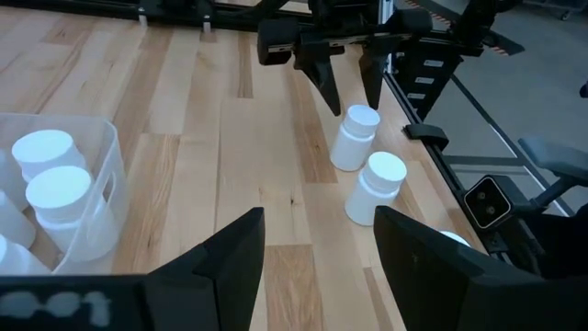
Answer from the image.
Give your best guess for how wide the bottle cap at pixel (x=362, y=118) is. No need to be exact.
32 mm
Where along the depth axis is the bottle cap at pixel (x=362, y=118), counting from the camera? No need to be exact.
It's 312 mm away.
